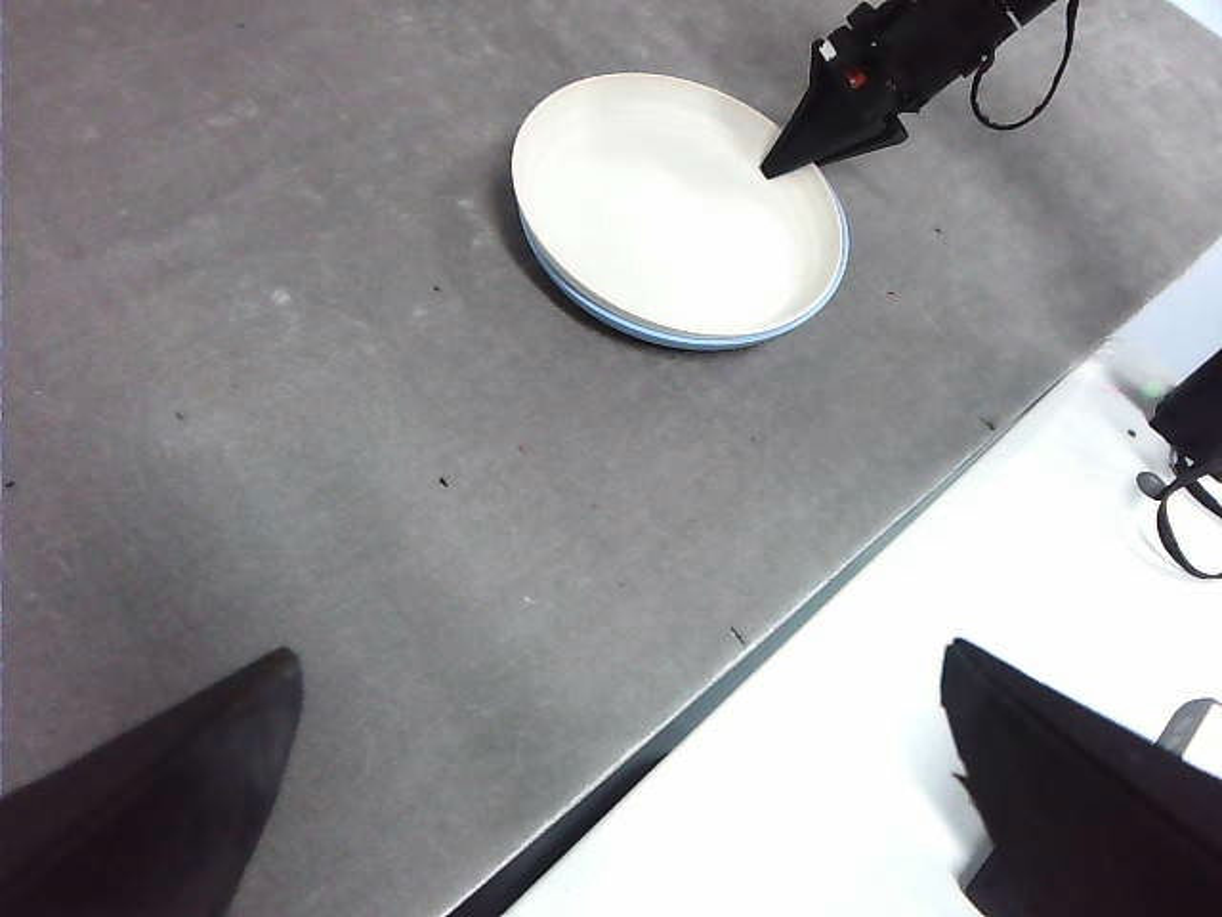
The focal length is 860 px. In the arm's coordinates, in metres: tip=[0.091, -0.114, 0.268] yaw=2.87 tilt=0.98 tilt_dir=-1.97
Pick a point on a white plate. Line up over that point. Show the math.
White plate: pixel (646, 199)
Where the gripper would land: (507, 915)
Gap right in the image ≈ 0.052 m
Gap up in the image ≈ 0.386 m
Image right, in the arm's axes = (cos(yaw), sin(yaw)) = (cos(2.87), sin(2.87)) = (-0.963, 0.268)
Image up, in the arm's axes = (-sin(yaw), cos(yaw)) = (-0.268, -0.963)
Move = gap right × image right + gap up × image up = 0.052 × (-0.963, 0.268) + 0.386 × (-0.268, -0.963) = (-0.154, -0.358) m
Target = tip + move = (0.091, -0.114) + (-0.154, -0.358) = (-0.063, -0.472) m
Distance to move = √((-0.154)² + (-0.358)²) = 0.390 m
Lined up to begin with (within 0.02 m)? 0.390 ≥ 0.02, so no
